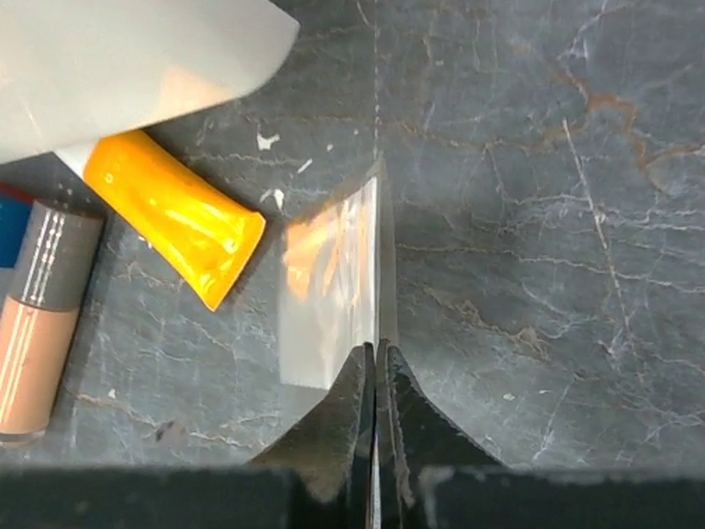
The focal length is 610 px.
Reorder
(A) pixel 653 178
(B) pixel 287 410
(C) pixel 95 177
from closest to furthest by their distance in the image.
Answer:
(A) pixel 653 178
(B) pixel 287 410
(C) pixel 95 177

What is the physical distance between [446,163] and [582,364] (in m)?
0.09

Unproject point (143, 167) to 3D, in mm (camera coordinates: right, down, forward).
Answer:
(-89, -41, 265)

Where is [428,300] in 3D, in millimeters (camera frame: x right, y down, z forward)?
(29, 13, 224)

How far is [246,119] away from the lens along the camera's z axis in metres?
0.27

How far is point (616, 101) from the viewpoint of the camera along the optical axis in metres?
0.20

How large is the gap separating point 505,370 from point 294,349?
86mm

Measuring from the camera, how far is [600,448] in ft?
0.64

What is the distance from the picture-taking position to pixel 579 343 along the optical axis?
0.20 metres

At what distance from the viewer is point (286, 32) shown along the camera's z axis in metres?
0.17

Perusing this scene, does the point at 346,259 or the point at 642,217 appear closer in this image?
the point at 642,217

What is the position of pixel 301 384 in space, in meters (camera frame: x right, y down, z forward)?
(-0.020, 0.049, 0.246)

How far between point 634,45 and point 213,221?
16.9 cm

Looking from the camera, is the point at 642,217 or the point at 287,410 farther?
the point at 287,410

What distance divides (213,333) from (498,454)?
0.13 m

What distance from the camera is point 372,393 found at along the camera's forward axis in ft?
0.35

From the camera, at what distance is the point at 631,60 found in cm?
19.8

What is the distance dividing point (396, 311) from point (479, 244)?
0.132 feet

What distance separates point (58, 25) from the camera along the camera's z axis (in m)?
0.13

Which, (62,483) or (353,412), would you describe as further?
(353,412)

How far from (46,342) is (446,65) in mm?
217

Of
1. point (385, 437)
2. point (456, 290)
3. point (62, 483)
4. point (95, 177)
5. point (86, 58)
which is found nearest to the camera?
point (62, 483)

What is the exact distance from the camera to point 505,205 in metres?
0.21
